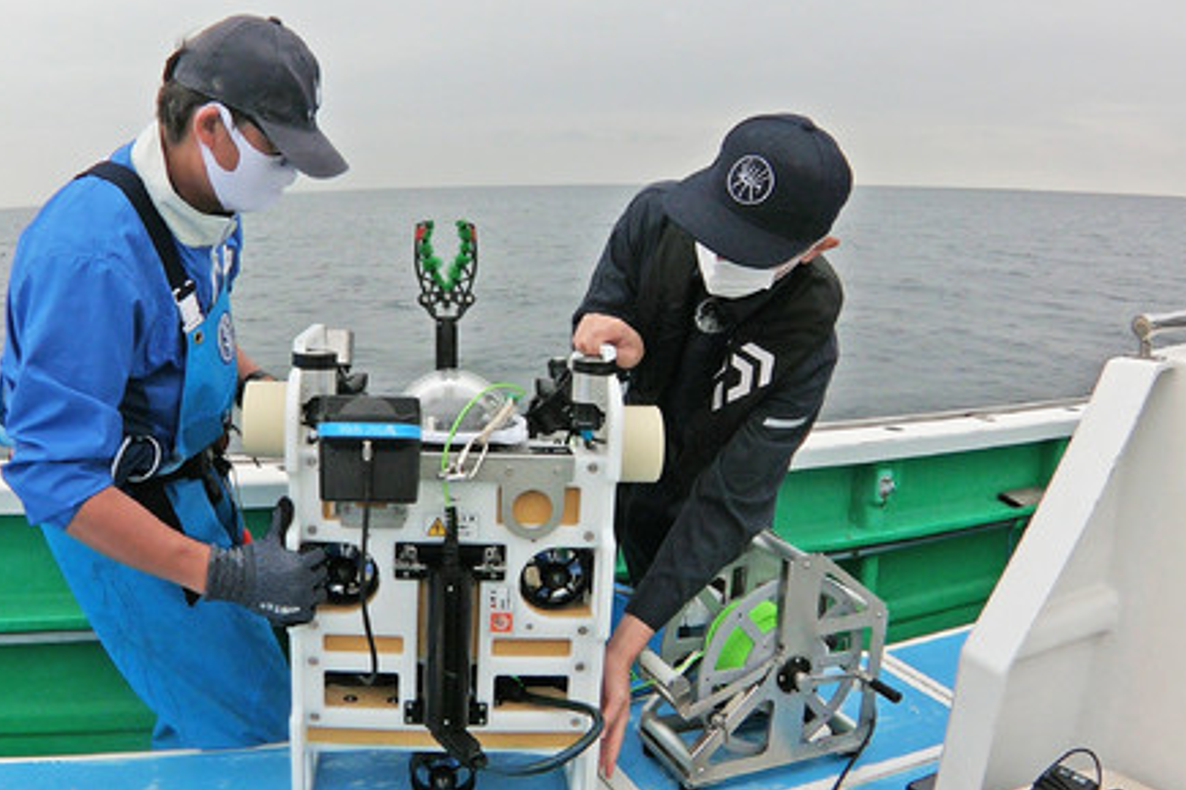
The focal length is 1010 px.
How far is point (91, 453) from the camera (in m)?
1.229
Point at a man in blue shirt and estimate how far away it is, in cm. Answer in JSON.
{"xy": [167, 388], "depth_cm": 144.2}
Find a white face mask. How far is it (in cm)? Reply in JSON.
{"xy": [246, 172], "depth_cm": 138.7}
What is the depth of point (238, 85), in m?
1.340
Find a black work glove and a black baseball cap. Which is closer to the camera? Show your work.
Black work glove: at (271, 573), depth ~ 123.6 cm
Black baseball cap: at (764, 192), depth ~ 142.8 cm
Depths: 123.6 < 142.8
Closer to the camera: black work glove
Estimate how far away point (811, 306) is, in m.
1.566
